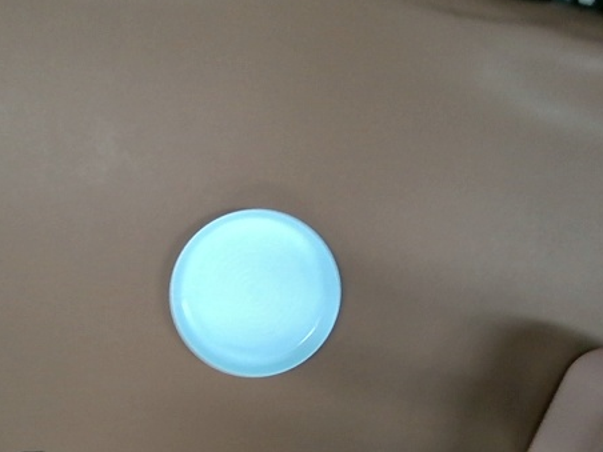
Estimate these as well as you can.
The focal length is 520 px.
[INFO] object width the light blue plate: 19 cm
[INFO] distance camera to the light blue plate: 58 cm
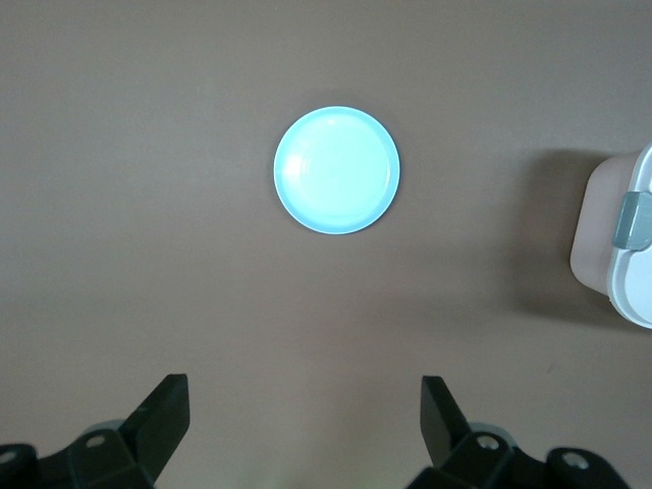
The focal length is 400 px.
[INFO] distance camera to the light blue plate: 59 cm
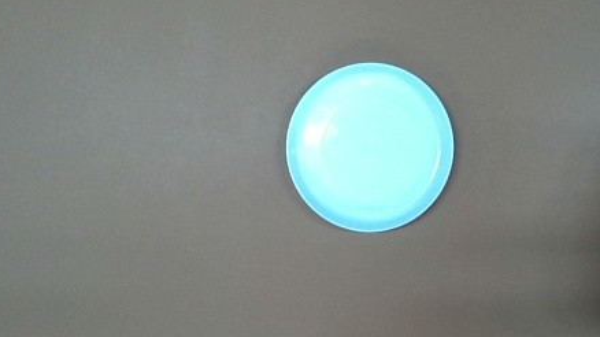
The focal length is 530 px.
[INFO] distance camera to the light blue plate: 60 cm
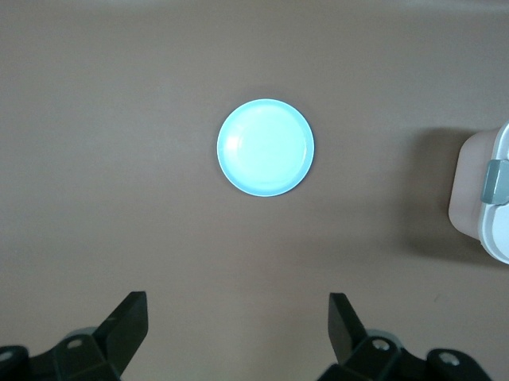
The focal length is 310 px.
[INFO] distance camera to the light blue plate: 60 cm
